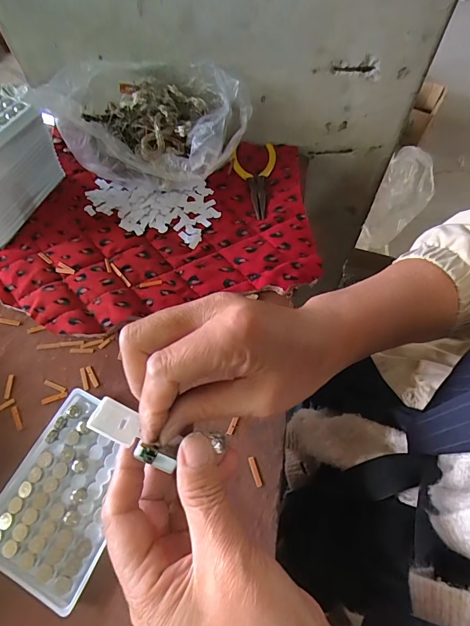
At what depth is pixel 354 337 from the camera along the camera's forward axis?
24.8 centimetres

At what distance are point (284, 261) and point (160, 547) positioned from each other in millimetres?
266

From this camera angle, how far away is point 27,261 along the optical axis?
372mm

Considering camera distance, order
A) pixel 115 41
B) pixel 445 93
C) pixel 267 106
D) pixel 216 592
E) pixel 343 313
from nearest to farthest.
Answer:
pixel 216 592
pixel 343 313
pixel 115 41
pixel 267 106
pixel 445 93

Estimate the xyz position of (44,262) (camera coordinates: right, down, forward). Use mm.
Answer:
(-195, -51, 372)

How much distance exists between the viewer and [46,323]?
1.108 ft

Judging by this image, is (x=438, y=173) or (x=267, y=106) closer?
(x=267, y=106)

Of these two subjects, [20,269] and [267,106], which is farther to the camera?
[267,106]

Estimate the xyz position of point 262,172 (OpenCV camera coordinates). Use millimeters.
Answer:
(32, -163, 421)

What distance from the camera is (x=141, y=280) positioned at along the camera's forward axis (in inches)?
14.25

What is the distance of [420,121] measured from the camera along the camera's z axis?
1360 millimetres

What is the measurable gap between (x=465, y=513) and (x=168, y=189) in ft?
1.248

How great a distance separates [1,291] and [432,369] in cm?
43.9

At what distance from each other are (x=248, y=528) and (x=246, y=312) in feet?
0.580

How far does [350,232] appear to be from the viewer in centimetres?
59.2

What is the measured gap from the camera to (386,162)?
46.2 centimetres

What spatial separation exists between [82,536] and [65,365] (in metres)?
0.139

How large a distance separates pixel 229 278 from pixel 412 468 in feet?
0.754

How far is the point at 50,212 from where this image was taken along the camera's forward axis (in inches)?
16.01

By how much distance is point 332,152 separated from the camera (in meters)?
0.456

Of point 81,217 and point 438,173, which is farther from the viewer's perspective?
point 438,173

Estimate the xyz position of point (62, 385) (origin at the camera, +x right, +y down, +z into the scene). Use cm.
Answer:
(-15.2, 6.4, 32.2)

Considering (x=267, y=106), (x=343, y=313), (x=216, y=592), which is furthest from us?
(x=267, y=106)
